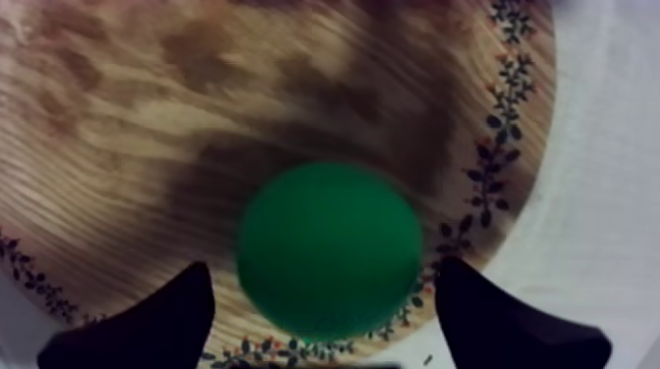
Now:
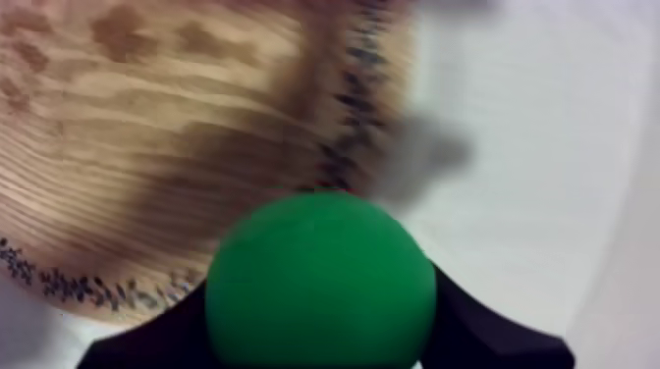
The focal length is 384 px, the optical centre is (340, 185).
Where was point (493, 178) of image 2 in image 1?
[590, 256]
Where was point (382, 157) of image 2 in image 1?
[499, 240]
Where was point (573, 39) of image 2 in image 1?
out of view
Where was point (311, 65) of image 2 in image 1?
[443, 130]
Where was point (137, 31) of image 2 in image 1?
[223, 57]
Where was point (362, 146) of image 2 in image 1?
[481, 227]
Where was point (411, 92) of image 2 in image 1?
[538, 168]
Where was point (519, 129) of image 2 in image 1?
[625, 209]
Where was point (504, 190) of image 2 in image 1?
[596, 268]
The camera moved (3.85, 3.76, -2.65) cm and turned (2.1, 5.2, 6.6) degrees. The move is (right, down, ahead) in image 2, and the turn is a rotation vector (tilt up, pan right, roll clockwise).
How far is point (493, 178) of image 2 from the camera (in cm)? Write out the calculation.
Same point in image 1: (590, 256)
Lens distortion: too large to triangulate
Estimated depth ≈ 22.5 cm
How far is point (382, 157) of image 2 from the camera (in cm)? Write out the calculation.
Same point in image 1: (499, 240)
Lens distortion: too large to triangulate
Estimated depth ≈ 19.4 cm
